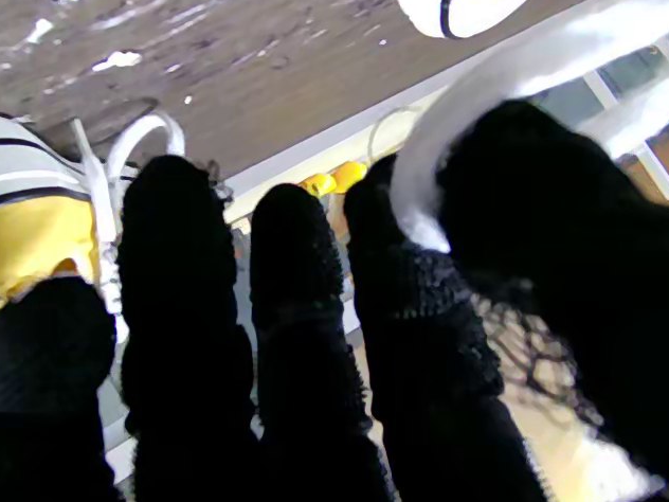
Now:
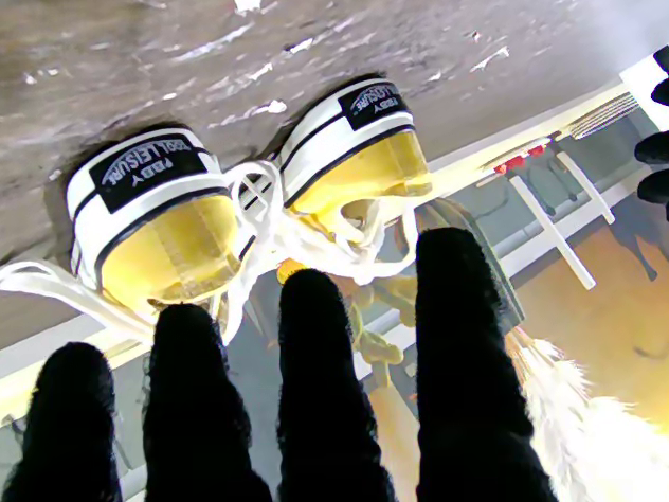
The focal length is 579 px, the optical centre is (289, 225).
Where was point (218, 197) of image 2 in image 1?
[14, 203]
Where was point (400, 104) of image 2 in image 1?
moved
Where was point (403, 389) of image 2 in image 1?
hidden
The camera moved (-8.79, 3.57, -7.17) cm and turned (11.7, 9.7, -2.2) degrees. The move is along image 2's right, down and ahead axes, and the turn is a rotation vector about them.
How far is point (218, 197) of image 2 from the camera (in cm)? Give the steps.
In image 1: (14, 203)
Lens distortion: small
Without the rotation = (14, 203) rotated by (-11.7, -9.7, 2.2) degrees = (-124, 312)
Shift in x = -124 − 218 = -342 px
Pixels from centre = -124 − 289 = -413 px
Depth = (focal length × move right − pixels from centre × move ahead) / shift = (579 × (-8.79) − (-413) × (-7.17)) / (-342) = (-5089.41 − 2961.21) / (-342) = -8050.62 / (-342) = 23.5 cm
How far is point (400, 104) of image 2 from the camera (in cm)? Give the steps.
In image 1: it moved, so can't triangulate
Depth ≈ 30.3 cm
